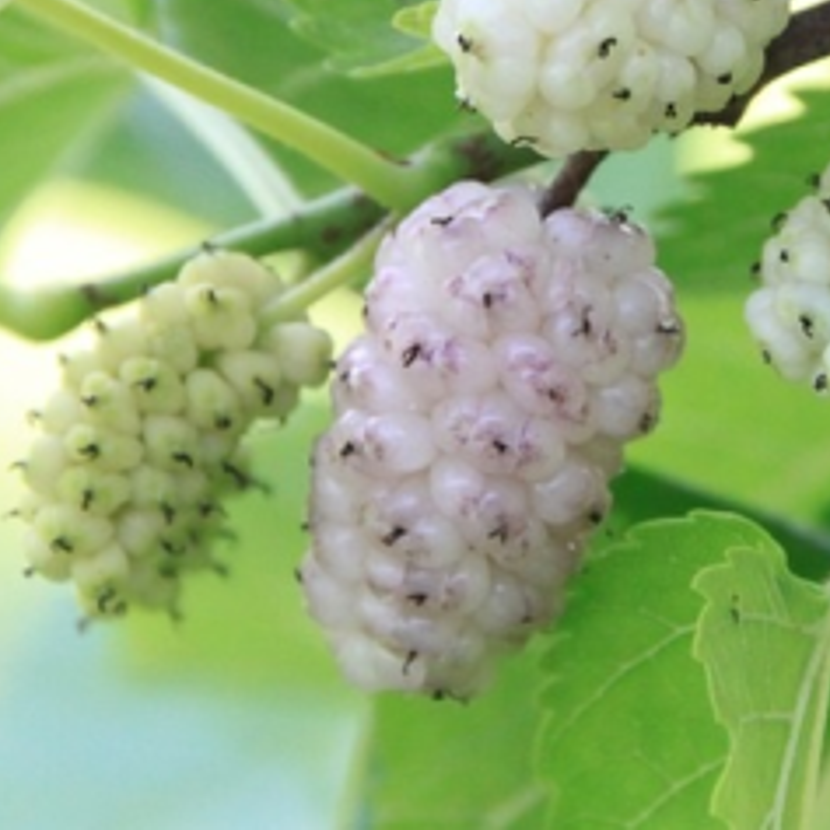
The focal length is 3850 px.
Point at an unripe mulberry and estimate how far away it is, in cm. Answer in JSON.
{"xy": [478, 432], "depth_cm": 18.1}
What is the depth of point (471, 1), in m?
0.171
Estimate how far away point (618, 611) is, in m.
0.191
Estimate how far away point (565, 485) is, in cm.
18.4
